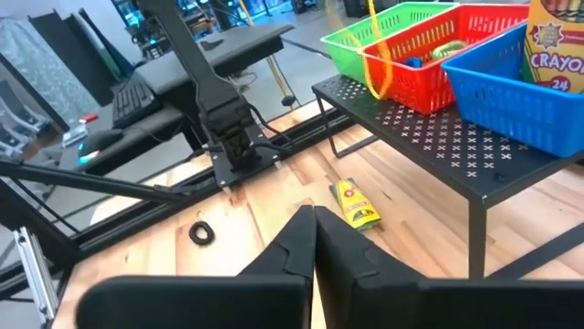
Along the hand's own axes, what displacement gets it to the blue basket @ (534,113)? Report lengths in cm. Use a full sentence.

From the current fingertip position, the blue basket @ (534,113) is reached by moving 15.5 cm to the right, 2.0 cm up and 10.2 cm forward.

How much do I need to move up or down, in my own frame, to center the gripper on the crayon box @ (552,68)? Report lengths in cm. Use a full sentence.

In the tool frame, the up-or-down offset from the tool line to the crayon box @ (552,68) is 4.7 cm up.

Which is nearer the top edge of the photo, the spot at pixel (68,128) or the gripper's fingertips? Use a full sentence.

The spot at pixel (68,128) is nearer the top of the photo than the gripper's fingertips.

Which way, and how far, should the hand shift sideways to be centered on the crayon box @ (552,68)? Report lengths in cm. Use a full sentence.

Seen from the wrist camera, the crayon box @ (552,68) is offset from the fingertips by 20.6 cm to the right.

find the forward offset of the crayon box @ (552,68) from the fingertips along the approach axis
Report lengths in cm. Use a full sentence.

For the fingertips to be even with the crayon box @ (552,68), the arm must advance 15.9 cm.

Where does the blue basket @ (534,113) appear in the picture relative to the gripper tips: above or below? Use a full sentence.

In the picture, the blue basket @ (534,113) is above the gripper tips.

